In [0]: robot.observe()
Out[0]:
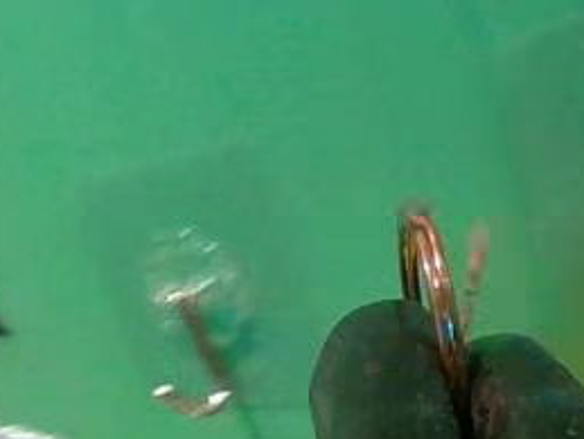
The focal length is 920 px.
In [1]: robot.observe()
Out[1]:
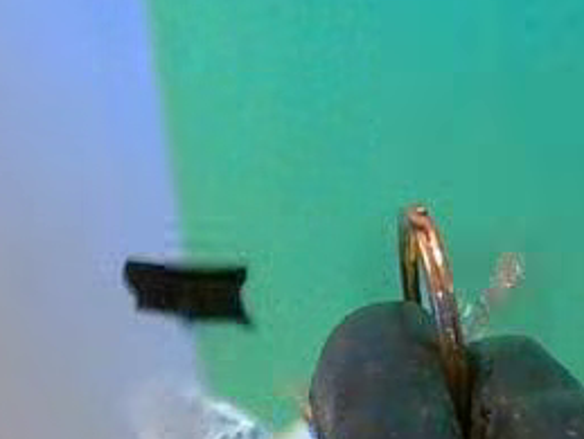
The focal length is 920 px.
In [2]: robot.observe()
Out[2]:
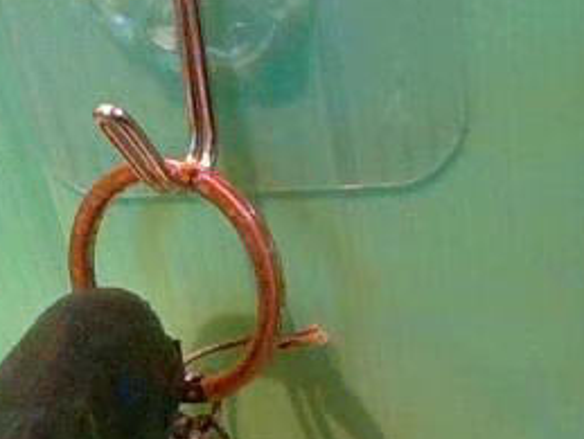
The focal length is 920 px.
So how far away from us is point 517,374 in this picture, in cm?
11.3 cm
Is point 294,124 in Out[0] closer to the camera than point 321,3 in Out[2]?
no
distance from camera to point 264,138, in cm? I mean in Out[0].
17.6 cm
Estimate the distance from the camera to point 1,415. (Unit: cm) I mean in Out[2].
7.5 cm
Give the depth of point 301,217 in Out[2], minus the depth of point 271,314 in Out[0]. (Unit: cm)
-7.9 cm
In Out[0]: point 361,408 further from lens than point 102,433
no
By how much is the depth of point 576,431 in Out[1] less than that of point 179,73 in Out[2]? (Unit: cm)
4.1 cm
